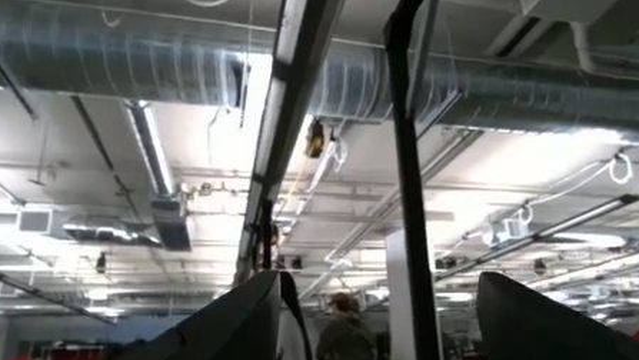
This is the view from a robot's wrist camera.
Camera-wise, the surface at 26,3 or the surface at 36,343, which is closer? The surface at 26,3
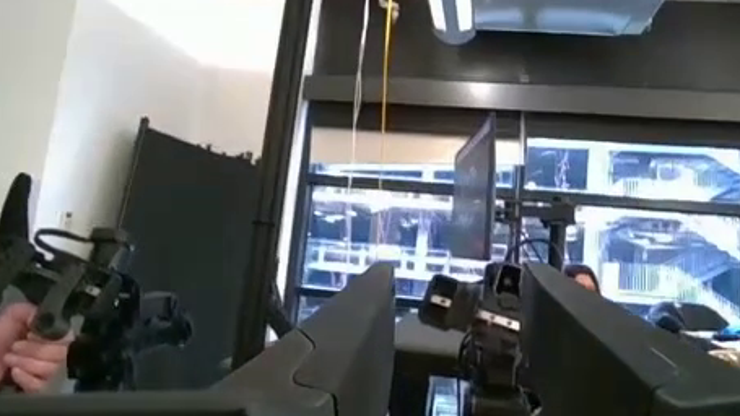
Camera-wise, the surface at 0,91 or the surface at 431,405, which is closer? The surface at 431,405
